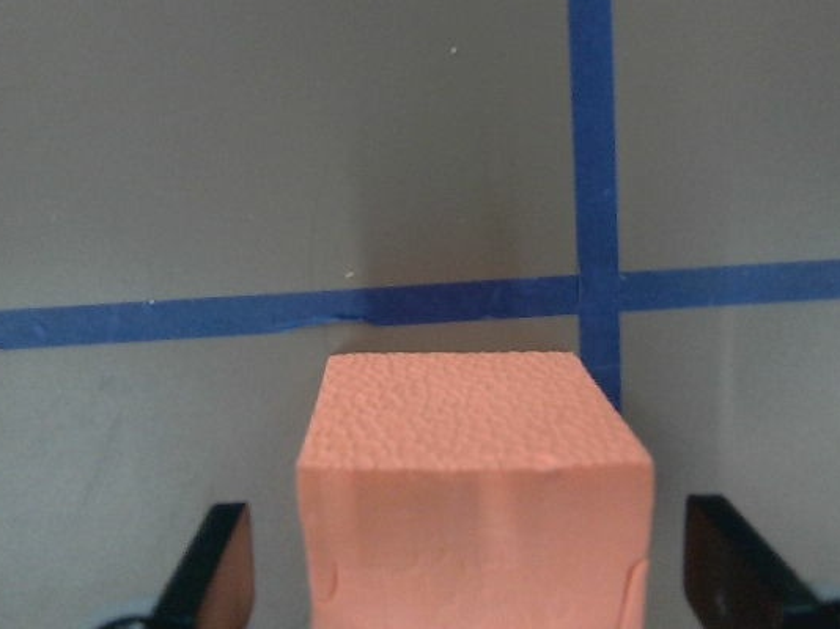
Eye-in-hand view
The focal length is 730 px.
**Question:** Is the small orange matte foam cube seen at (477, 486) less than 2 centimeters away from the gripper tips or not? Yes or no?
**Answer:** no

